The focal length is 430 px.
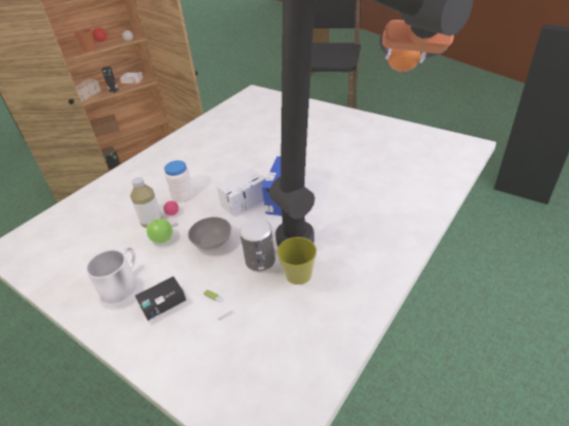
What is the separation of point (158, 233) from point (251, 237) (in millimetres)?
276

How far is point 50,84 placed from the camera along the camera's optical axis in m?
1.994

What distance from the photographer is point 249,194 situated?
117.5cm

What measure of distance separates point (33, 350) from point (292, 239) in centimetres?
133.5

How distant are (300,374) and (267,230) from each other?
1.030ft

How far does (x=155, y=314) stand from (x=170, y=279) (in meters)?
0.082

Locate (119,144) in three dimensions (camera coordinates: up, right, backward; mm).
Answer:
(438, -1061, -2748)

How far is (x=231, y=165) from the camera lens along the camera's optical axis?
138.1cm

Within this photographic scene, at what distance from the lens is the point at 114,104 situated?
259.7 cm

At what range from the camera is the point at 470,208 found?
2167 mm

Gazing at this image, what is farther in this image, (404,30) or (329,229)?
(329,229)

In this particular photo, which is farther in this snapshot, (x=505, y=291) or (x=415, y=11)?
(x=505, y=291)

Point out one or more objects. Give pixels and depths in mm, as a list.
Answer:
- cup (297, 255): 1011 mm
- box (160, 297): 935 mm
- bowl (209, 232): 1132 mm
- mug (116, 282): 947 mm

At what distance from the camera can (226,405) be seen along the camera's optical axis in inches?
30.71

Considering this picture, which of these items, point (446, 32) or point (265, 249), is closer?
point (446, 32)

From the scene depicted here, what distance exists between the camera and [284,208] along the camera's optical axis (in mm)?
969

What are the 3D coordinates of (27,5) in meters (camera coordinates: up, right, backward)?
(0.865, -1.070, -1.768)

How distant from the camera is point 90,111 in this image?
253.9 cm
